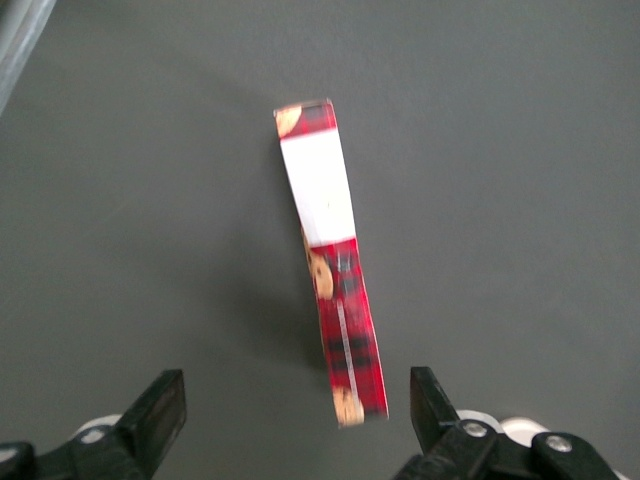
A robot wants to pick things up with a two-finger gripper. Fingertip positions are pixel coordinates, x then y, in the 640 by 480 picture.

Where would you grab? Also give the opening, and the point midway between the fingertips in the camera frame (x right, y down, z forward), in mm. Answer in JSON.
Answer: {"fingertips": [[297, 271], [371, 256]], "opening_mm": 60, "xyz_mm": [9, 15, 311]}

